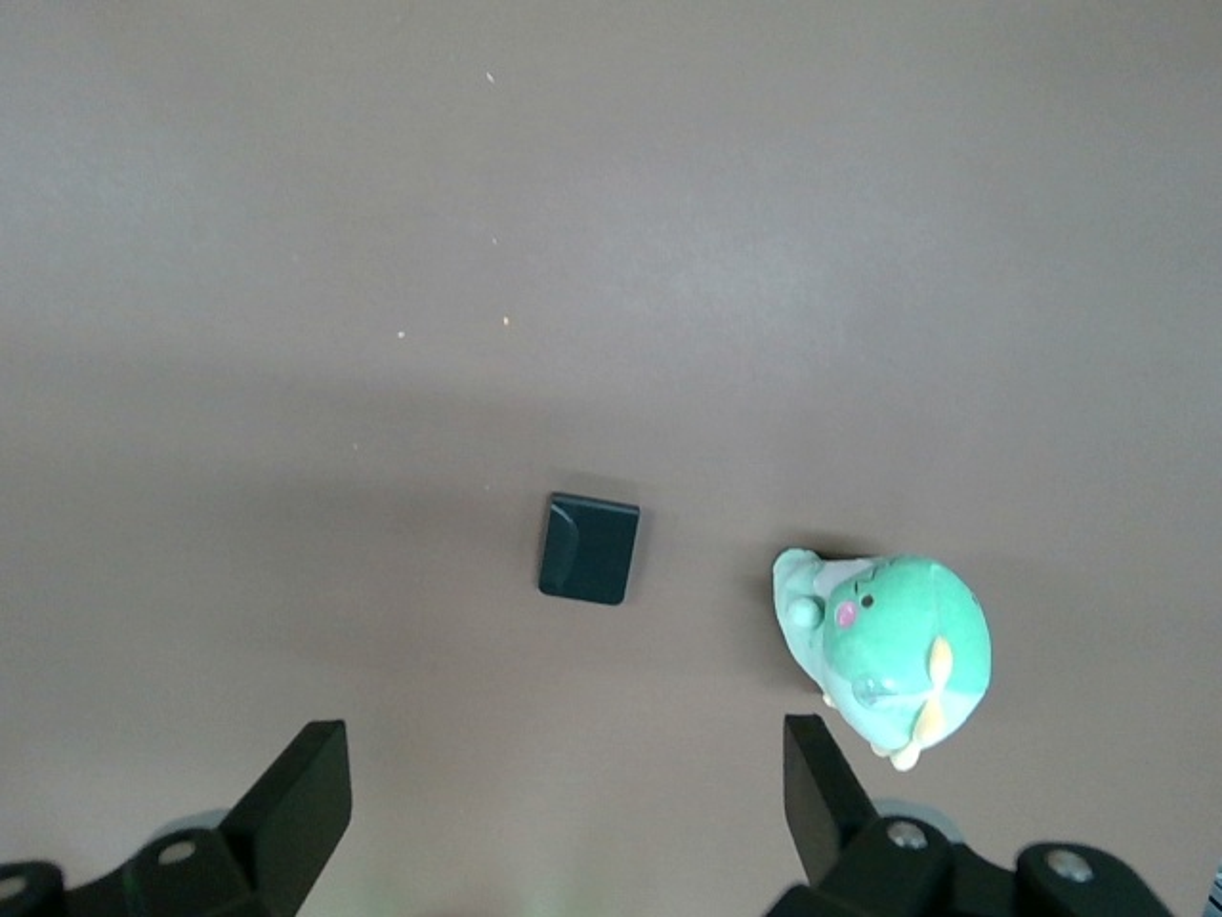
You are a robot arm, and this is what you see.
**Question:** To pick up the phone, how wide is it across?
[A] 14.4 centimetres
[B] 7.1 centimetres
[C] 10.1 centimetres
**Answer:** B

**Question:** How far back from the lens is the phone?
[A] 30.1 centimetres
[B] 15.2 centimetres
[C] 59.6 centimetres
**Answer:** C

